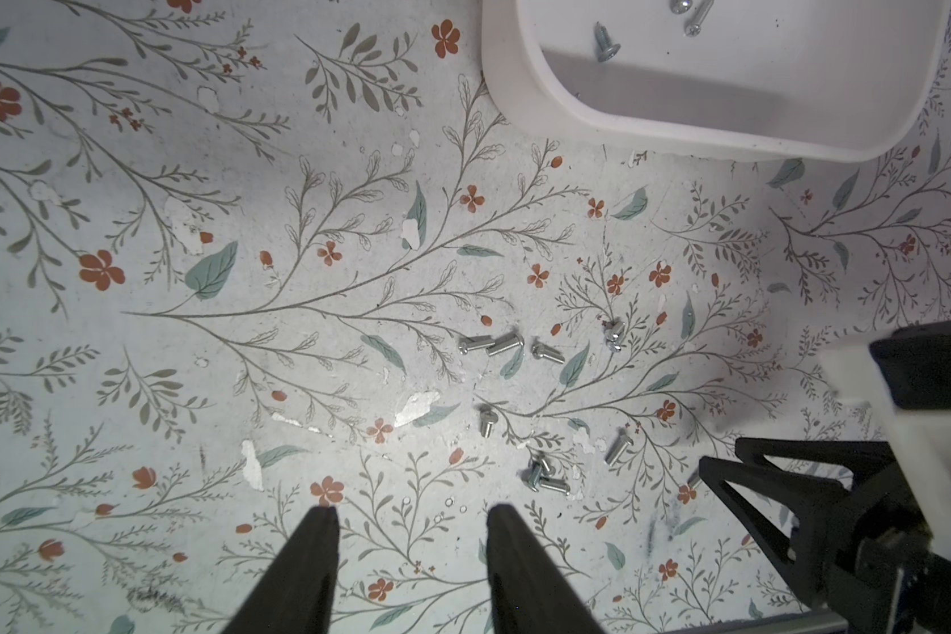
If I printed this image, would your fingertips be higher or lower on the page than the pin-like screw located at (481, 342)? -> Lower.
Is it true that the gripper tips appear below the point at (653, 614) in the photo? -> No.
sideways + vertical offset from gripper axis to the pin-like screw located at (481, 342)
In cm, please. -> 3.7 cm right / 3.2 cm down.
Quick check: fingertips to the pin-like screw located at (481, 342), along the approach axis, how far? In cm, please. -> Approximately 13.5 cm.
